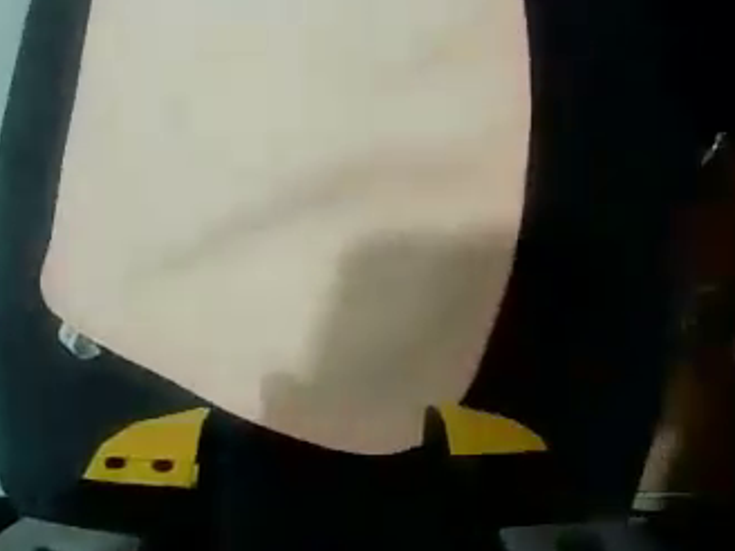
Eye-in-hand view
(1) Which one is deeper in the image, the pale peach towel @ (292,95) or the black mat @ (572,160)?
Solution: the pale peach towel
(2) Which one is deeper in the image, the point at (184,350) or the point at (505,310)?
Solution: the point at (184,350)
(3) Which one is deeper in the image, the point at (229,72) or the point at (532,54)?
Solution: the point at (229,72)
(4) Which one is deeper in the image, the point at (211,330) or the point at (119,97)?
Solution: the point at (119,97)
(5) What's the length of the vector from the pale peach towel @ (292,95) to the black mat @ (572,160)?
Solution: 12.0 cm
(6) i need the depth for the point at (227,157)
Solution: 21.2 cm
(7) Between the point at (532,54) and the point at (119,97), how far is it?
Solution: 25.8 cm
